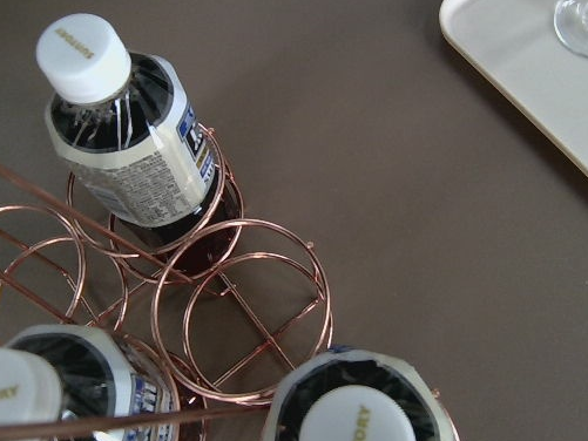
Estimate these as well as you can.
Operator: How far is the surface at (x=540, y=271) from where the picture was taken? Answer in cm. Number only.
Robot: 35.8
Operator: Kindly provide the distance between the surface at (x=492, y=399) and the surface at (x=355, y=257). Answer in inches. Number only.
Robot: 4.8
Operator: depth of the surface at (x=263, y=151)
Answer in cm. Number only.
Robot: 41.0
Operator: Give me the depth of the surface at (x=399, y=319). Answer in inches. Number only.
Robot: 14.2
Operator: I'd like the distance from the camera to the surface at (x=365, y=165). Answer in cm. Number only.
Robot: 39.6
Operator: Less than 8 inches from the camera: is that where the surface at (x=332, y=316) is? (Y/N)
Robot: N
